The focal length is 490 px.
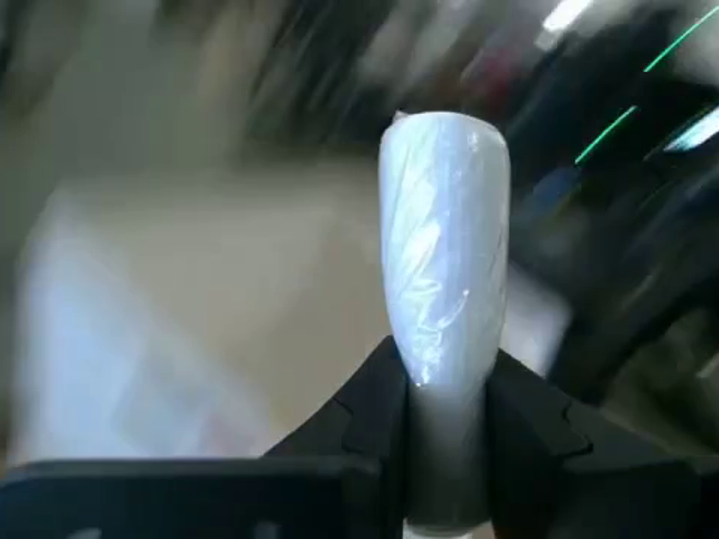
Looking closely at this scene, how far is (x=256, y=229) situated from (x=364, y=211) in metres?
0.178

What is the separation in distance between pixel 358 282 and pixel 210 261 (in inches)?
9.31

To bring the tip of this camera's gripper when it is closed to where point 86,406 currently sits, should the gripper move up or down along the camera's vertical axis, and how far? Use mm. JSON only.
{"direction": "down", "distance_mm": 76}

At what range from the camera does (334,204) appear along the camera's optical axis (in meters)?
0.579

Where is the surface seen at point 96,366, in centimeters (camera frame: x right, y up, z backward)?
(-18.1, -6.7, -34.5)

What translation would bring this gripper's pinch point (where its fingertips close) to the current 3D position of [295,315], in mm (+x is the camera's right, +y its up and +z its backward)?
(-94, -35, -484)

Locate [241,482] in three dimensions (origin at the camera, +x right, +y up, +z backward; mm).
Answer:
(-9, -16, -36)

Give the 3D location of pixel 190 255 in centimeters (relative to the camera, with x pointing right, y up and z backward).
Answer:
(-13.5, 1.1, -40.1)

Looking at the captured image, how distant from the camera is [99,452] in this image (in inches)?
13.86

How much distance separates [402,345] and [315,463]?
52 mm

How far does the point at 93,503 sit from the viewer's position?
0.122ft

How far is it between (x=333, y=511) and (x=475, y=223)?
0.193ft

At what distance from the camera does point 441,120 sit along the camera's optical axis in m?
0.085

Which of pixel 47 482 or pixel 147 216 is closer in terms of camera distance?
pixel 47 482

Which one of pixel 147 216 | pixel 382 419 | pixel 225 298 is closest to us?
pixel 382 419

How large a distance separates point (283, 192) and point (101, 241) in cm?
19.2

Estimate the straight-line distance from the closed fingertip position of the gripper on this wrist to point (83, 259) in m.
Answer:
0.289

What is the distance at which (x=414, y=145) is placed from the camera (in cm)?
8.6

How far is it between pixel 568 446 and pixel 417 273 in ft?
0.122

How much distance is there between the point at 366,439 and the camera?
6.3 centimetres

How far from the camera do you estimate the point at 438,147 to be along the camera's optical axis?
8.4cm

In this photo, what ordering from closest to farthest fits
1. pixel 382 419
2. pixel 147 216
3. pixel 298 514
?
pixel 298 514, pixel 382 419, pixel 147 216

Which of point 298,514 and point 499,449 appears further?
point 499,449

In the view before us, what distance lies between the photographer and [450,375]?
0.082 meters

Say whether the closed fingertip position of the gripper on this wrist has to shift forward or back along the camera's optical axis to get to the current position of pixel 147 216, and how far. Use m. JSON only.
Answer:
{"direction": "forward", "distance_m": 0.235}

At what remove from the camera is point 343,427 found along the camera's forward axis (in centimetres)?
6.7
